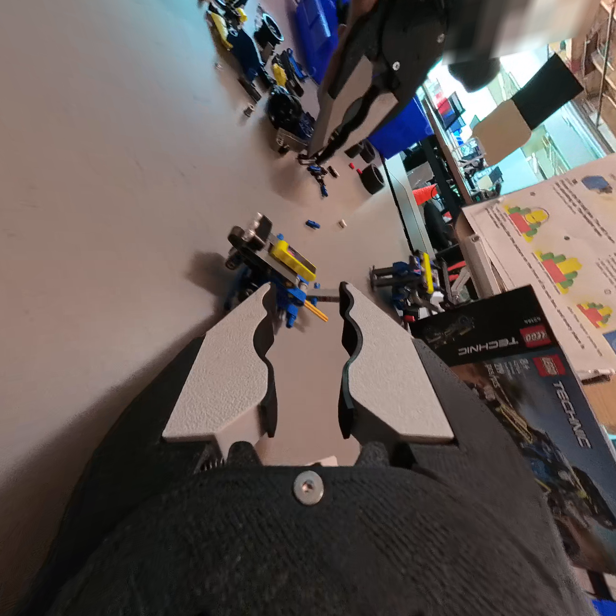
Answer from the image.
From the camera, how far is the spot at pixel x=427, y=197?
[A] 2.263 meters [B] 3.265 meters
[B] 3.265 meters
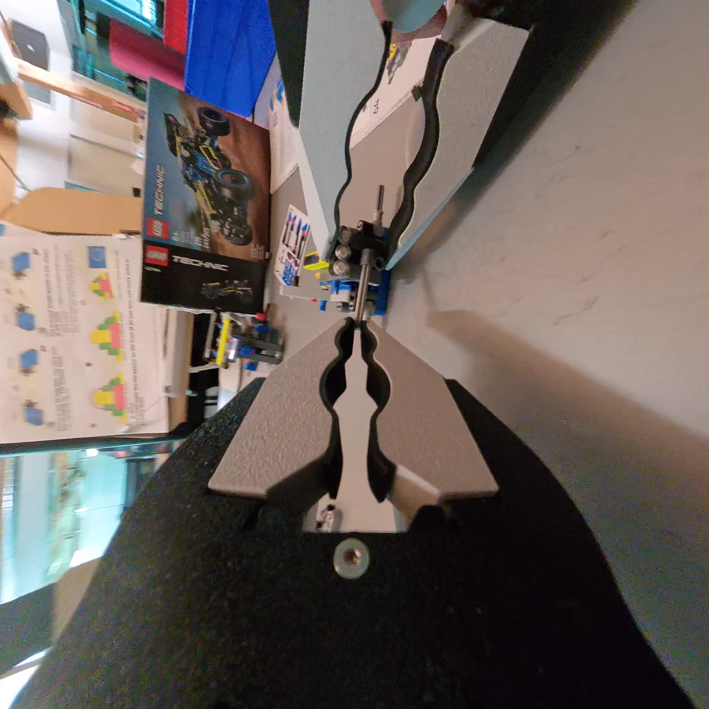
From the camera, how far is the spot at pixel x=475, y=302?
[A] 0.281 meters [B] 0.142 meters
[B] 0.142 meters
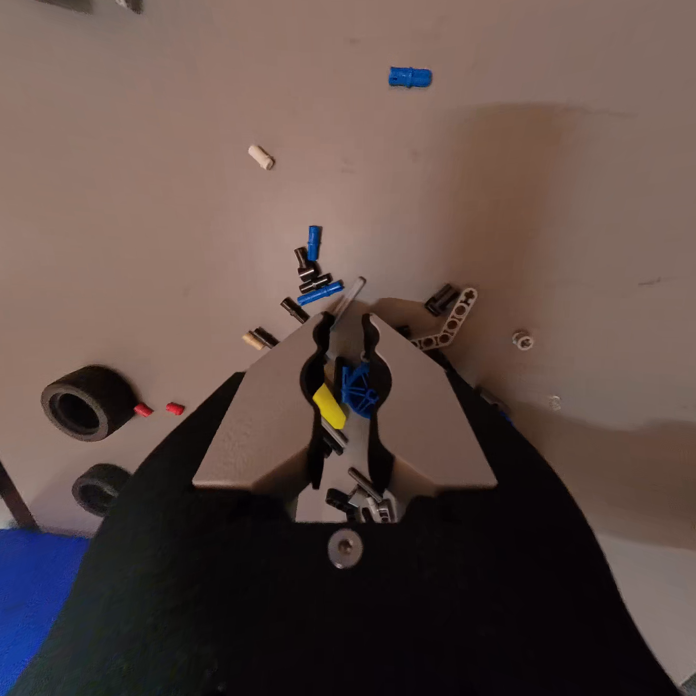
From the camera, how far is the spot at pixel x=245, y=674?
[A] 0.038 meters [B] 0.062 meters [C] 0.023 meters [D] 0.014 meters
[A] 0.038 meters
